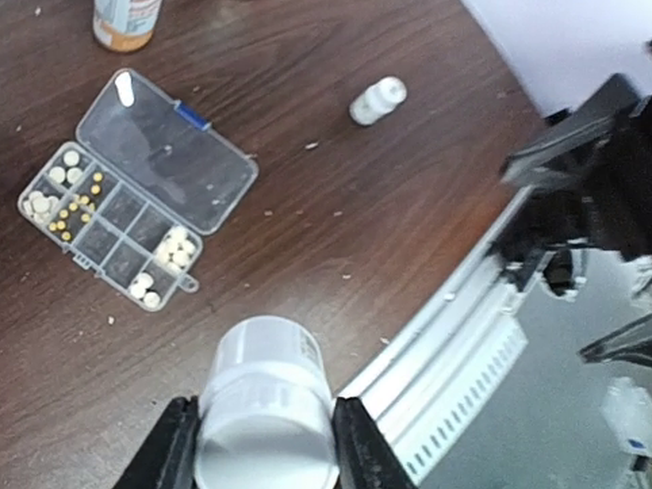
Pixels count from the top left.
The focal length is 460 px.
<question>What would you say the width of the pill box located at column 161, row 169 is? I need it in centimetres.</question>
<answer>Around 12.0 centimetres</answer>
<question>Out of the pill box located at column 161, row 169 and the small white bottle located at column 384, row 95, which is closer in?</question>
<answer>The pill box</answer>
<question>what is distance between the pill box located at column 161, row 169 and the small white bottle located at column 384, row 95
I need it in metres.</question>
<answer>Around 0.203 metres</answer>
